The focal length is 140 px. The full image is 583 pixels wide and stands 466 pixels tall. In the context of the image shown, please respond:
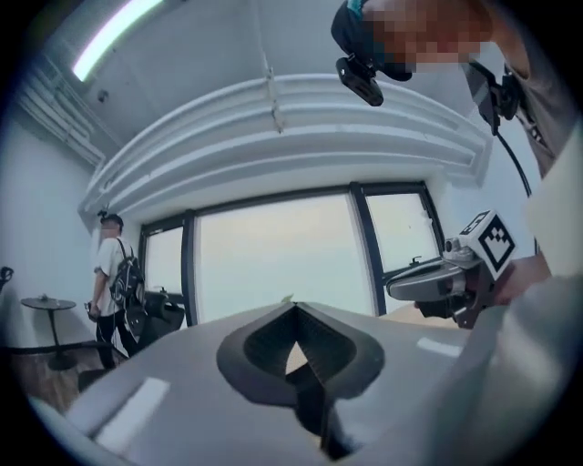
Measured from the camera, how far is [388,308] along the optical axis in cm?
93.3

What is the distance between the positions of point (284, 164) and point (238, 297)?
1.174m

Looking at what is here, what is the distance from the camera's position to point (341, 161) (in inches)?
37.76

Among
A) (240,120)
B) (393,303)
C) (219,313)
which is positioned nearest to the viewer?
(240,120)

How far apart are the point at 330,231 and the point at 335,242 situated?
10.7 cm

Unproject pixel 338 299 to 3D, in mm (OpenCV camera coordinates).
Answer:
(369, 541, 1038)

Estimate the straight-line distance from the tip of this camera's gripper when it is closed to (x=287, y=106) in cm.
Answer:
101.7

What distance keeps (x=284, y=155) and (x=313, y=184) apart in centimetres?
35.9

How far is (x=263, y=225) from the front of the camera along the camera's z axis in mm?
1239

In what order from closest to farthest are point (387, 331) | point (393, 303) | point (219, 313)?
point (387, 331) → point (393, 303) → point (219, 313)

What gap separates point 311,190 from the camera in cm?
124.3

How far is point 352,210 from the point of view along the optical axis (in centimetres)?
120.4

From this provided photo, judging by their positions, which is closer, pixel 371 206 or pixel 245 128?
pixel 245 128

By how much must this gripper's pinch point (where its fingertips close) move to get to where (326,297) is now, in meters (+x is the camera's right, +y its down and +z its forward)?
(0.262, 0.463, 0.941)

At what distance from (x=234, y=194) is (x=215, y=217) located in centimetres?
36.5

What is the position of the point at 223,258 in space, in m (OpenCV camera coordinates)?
(-0.655, 0.231, 1.194)

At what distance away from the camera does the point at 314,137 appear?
36.07 inches

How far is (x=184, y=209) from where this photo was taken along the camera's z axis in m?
1.230

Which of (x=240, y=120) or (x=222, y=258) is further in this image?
(x=222, y=258)

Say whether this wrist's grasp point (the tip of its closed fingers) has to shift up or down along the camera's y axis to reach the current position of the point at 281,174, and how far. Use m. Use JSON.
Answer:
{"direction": "up", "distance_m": 0.513}

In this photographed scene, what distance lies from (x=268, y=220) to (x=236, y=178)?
459 mm

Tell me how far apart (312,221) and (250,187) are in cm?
61.4

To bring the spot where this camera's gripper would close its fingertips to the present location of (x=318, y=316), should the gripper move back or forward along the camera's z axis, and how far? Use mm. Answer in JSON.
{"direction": "back", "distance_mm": 27}

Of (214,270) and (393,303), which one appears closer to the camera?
(393,303)

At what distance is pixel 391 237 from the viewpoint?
110.4cm

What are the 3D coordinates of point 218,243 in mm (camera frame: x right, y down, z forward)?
(-733, 89, 1235)

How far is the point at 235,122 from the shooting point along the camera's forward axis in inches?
27.56
